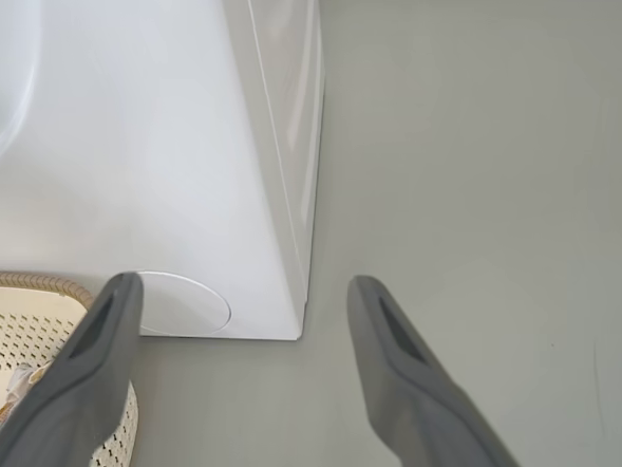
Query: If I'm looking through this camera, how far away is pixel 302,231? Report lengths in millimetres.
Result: The camera is 468 mm from pixel 302,231.
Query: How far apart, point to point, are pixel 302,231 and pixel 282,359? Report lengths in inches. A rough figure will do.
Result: About 5 in.
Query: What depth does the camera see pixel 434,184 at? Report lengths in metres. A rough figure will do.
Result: Depth: 0.58 m.
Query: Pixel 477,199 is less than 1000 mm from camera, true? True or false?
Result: true
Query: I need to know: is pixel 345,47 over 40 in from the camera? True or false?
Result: false
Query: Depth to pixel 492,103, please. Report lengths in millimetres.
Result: 654 mm.
